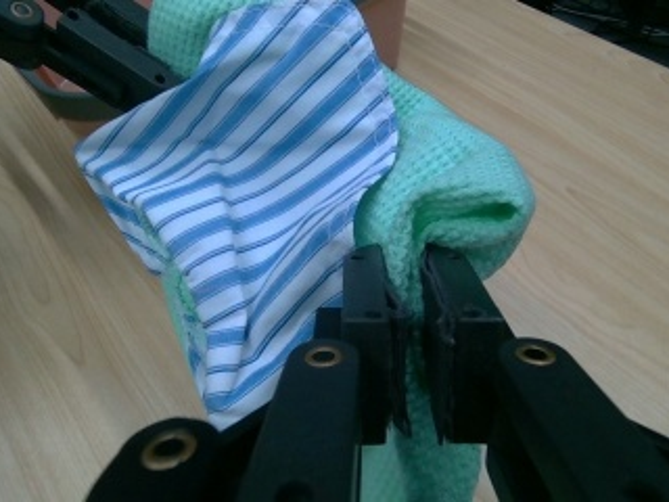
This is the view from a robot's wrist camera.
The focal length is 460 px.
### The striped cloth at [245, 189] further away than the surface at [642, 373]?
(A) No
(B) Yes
(A)

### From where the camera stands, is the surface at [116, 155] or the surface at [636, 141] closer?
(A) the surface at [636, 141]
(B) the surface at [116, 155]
(B)

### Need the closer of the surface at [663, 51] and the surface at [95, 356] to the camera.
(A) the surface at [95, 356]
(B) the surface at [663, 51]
(A)

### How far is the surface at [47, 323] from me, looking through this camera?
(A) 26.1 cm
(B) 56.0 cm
(A)

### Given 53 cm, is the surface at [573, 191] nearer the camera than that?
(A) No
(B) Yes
(B)

